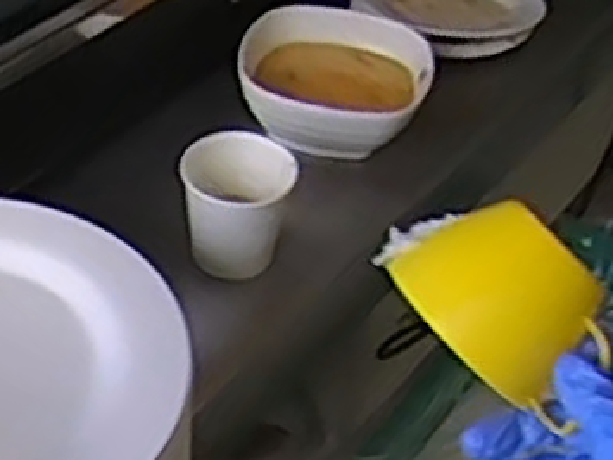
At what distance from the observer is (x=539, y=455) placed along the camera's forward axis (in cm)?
51.7

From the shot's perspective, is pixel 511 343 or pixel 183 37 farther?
pixel 183 37

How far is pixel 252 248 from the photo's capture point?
726mm

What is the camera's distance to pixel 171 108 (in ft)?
2.75

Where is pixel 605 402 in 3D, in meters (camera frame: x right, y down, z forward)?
(0.117, 0.069, 0.481)

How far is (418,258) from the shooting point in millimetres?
521

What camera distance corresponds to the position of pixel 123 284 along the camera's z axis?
23.97 inches

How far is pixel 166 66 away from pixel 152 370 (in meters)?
0.33

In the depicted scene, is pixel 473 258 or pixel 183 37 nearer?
pixel 473 258

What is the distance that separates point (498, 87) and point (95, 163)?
1.270 feet

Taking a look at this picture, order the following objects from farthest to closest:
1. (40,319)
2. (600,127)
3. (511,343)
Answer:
(600,127) > (40,319) > (511,343)

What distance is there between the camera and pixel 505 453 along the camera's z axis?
512 millimetres

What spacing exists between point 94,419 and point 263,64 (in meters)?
0.44

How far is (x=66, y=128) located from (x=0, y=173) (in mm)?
62

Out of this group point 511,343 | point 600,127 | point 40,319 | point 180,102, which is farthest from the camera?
point 600,127

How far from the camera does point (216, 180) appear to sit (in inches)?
29.85

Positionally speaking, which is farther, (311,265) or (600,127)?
(600,127)

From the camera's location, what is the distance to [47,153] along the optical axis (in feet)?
2.70

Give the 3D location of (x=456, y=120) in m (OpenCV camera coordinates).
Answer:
(0.128, -0.094, 1.052)

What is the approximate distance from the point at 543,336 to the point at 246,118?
0.38 metres

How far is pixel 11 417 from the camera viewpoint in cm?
55.0

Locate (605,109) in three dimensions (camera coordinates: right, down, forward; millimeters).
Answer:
(296, -119, 1238)

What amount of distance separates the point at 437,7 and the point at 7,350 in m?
0.58
